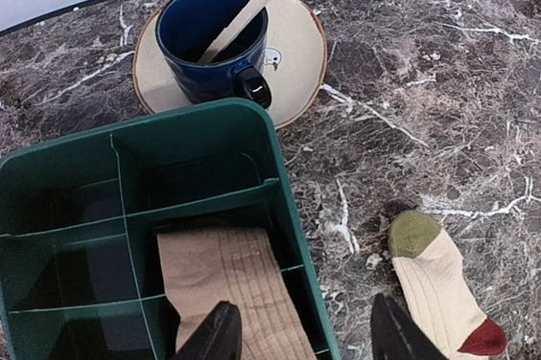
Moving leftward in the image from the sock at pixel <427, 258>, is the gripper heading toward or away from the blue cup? toward
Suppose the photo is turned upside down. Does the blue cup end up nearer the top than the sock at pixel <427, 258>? no
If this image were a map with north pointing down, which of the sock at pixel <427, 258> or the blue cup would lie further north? the sock
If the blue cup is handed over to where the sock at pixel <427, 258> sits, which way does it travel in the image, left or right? right
